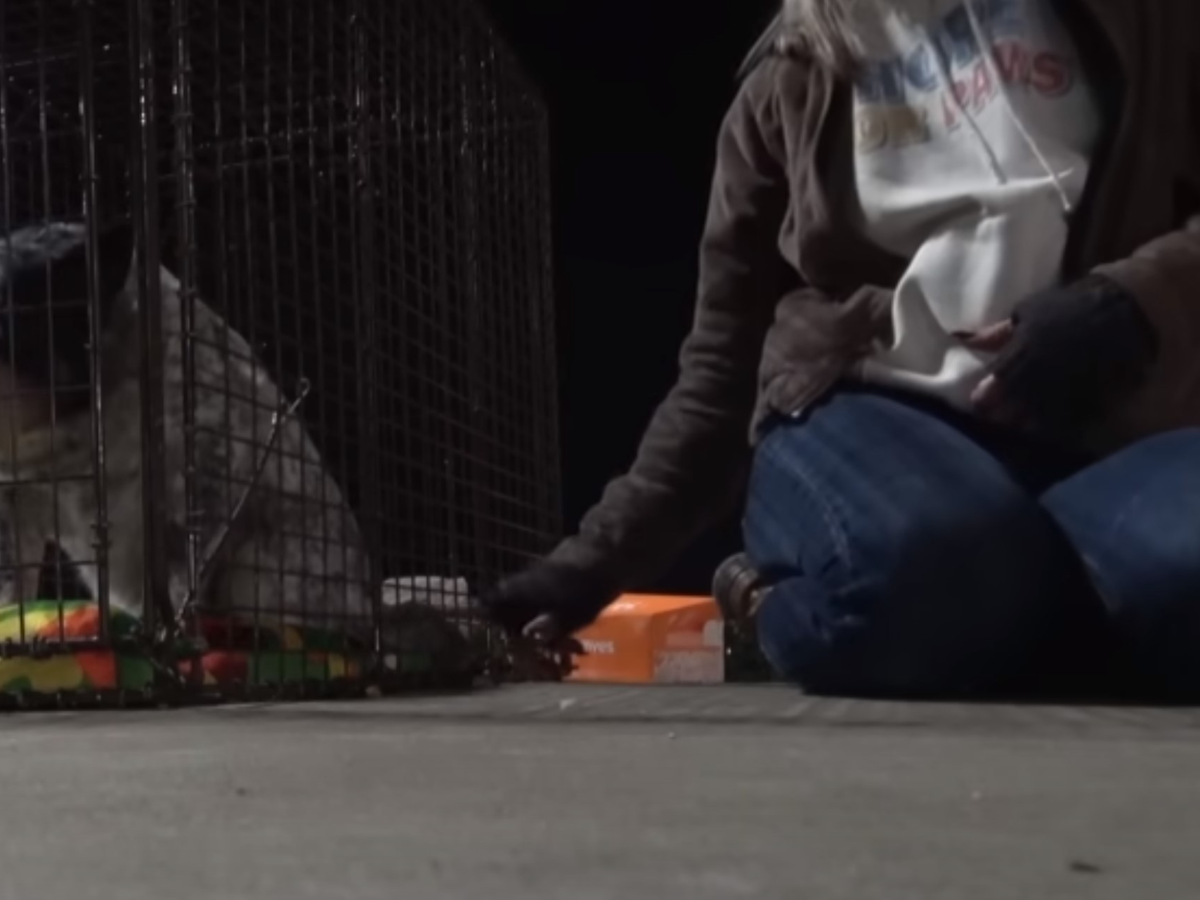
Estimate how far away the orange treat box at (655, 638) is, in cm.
266.2
